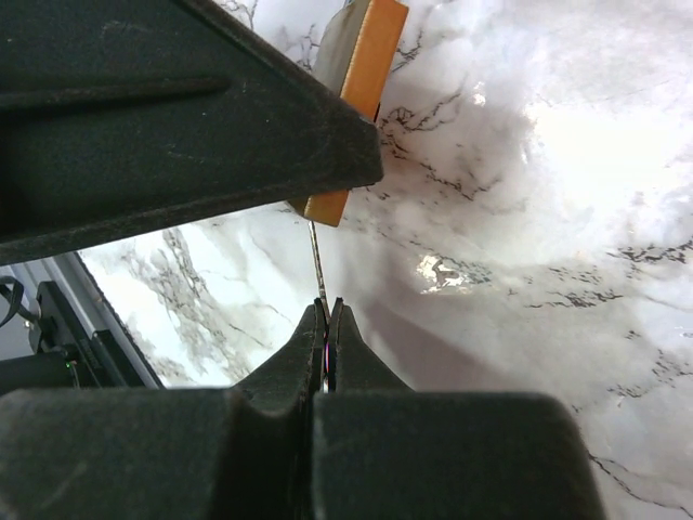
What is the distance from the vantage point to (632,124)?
4.36 inches

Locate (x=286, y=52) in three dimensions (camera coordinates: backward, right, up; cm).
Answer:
(-18.6, -2.8, 9.2)

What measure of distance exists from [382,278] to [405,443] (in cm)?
12.9

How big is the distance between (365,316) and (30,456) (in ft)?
0.45

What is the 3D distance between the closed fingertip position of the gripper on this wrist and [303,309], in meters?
0.04

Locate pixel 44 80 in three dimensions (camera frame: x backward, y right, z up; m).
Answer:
(-0.071, -0.051, 0.031)

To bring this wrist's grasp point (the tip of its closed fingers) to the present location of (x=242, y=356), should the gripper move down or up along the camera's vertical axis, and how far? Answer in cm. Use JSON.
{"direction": "down", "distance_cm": 2.8}

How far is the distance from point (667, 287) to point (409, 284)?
0.247 ft

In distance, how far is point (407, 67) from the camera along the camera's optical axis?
15.0cm

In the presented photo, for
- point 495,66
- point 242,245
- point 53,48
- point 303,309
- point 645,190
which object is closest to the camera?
point 53,48

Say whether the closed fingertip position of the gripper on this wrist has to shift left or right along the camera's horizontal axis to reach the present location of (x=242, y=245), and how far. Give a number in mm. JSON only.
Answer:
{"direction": "left", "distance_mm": 46}

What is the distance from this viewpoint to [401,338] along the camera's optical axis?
0.16 meters

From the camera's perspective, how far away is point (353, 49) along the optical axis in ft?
0.30

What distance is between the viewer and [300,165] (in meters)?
0.09

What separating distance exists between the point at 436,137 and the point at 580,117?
0.144ft

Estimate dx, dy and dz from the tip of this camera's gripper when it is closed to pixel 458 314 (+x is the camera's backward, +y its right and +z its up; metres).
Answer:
(0.007, 0.043, 0.002)

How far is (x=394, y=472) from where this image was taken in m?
0.03

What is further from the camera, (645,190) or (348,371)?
(645,190)

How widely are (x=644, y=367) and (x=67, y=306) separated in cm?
38.2

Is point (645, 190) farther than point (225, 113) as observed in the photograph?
Yes

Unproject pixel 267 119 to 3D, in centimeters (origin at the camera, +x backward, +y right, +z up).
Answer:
(-8.4, -1.6, 2.8)

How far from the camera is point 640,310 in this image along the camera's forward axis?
11.1cm

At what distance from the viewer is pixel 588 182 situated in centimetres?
11.8

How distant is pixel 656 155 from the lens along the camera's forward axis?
0.354 ft

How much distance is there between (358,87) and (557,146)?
66mm

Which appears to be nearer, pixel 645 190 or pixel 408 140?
pixel 645 190

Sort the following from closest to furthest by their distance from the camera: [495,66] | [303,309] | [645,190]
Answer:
[645,190] → [495,66] → [303,309]
